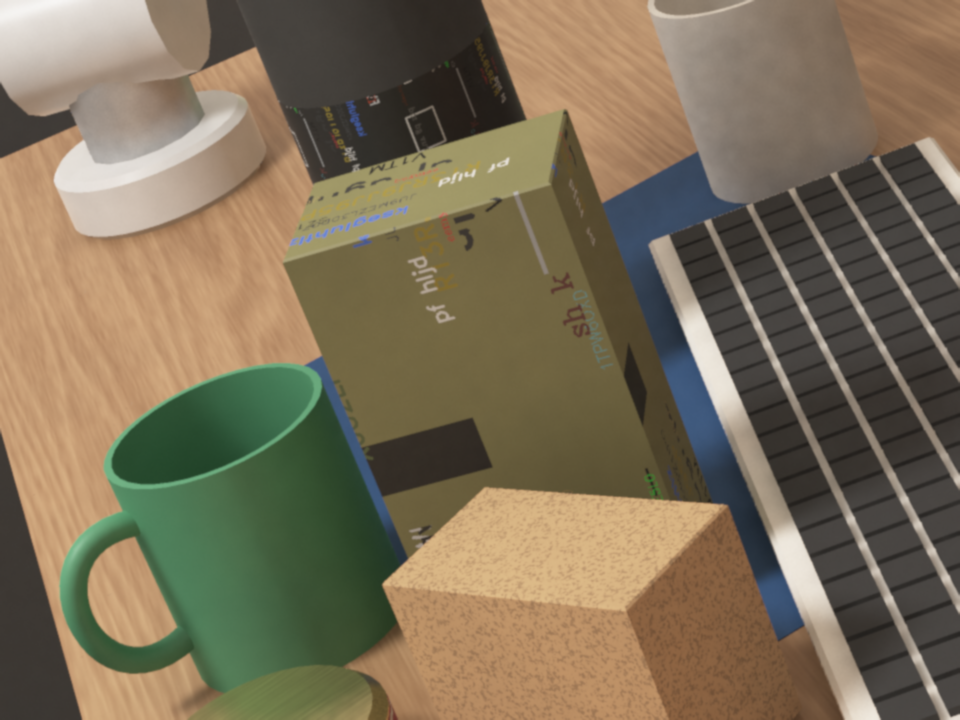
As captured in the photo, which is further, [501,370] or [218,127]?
[218,127]

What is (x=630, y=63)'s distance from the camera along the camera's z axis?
4.810ft

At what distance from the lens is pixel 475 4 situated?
107.8 centimetres

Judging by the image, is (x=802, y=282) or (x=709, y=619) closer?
(x=709, y=619)

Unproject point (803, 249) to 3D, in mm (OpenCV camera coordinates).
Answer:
(131, -45, 1142)

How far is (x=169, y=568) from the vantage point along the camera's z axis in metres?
1.00

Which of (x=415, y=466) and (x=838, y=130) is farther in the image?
(x=838, y=130)

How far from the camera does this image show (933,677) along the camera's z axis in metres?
0.84

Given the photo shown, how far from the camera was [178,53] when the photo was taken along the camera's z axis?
4.838ft

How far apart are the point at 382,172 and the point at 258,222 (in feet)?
1.65

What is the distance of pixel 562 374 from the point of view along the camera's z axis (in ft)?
3.03

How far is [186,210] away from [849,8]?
1.187 feet

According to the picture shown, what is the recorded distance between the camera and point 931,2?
138.9cm

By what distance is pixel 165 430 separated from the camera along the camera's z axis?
41.11 inches

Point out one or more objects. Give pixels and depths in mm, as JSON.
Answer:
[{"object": "box", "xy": [590, 613], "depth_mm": 827}]

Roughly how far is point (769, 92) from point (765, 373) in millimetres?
202

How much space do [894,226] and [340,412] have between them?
24.9cm

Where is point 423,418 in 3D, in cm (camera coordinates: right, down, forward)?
(-1.9, 1.9, 93.6)
